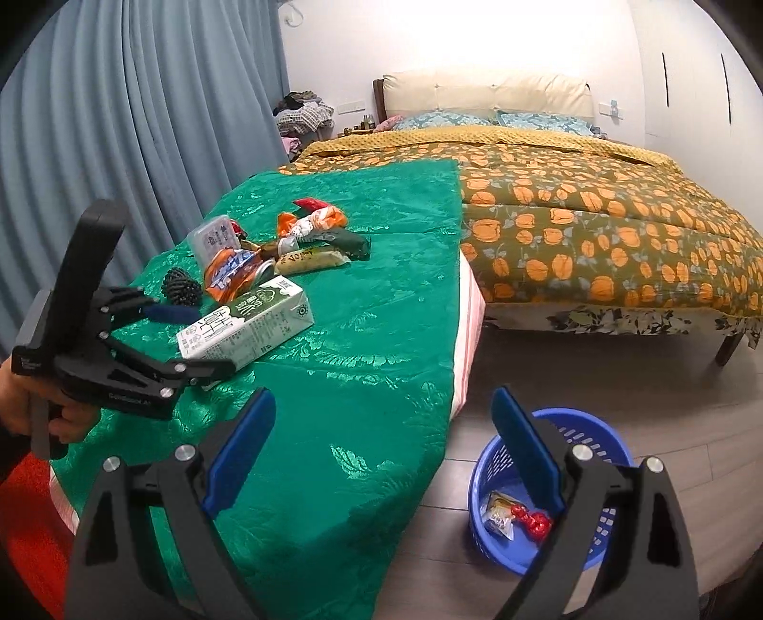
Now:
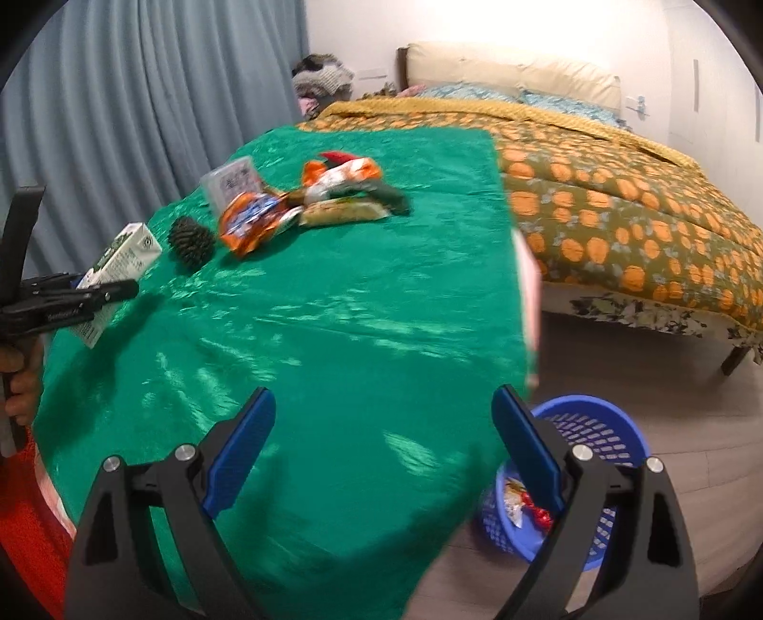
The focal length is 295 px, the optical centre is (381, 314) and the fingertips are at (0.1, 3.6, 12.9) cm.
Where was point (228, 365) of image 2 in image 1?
[215, 397]
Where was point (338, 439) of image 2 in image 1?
[296, 452]
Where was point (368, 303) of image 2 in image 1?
[326, 342]
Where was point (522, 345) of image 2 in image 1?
[451, 370]
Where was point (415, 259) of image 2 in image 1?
[368, 300]
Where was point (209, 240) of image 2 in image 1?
[197, 291]
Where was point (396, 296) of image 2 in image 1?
[349, 335]
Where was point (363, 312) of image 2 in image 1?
[320, 350]
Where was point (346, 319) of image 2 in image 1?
[306, 357]
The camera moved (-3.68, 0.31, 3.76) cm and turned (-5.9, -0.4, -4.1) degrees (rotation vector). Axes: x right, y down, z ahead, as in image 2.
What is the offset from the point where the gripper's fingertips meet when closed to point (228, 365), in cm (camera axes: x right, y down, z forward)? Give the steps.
Match in image 1: (215, 397)
Lens distortion: too large to triangulate
Estimated depth ≈ 17.6 cm
Right of the camera ≈ -10.2 cm
Down from the camera ≈ 3.4 cm
From the fingertips = (right, down, depth) - fingertips = (-10.2, 3.4, 17.6) - (0.1, 3.6, 12.9) = (-10.3, -0.2, 4.7) cm
Between the fingers? no
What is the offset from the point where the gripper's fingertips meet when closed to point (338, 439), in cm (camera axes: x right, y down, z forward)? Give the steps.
Match in image 1: (296, 452)
Lens distortion: too large to triangulate
Estimated depth ≈ 13.7 cm
Right of the camera ≈ -2.1 cm
Down from the camera ≈ 6.2 cm
From the fingertips = (right, down, depth) - fingertips = (-2.1, 6.2, 13.7) - (0.1, 3.6, 12.9) = (-2.2, 2.6, 0.8) cm
Between the fingers? no
